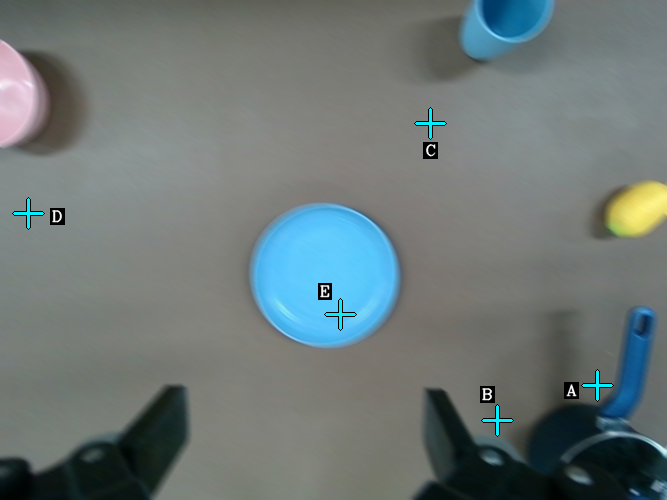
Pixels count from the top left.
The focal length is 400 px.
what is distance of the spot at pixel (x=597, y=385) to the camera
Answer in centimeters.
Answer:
About 59.5 centimetres.
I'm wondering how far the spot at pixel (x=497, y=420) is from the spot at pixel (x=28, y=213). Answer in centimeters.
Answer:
About 74.3 centimetres.
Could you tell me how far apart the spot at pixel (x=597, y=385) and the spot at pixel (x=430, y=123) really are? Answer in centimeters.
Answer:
About 45.9 centimetres.
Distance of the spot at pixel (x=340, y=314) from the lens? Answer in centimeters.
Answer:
About 57.0 centimetres.
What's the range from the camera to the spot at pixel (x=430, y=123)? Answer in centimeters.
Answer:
About 54.0 centimetres.
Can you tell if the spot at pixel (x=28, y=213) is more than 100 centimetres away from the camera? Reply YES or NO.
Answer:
NO.
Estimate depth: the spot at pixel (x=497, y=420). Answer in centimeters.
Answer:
About 60.4 centimetres.
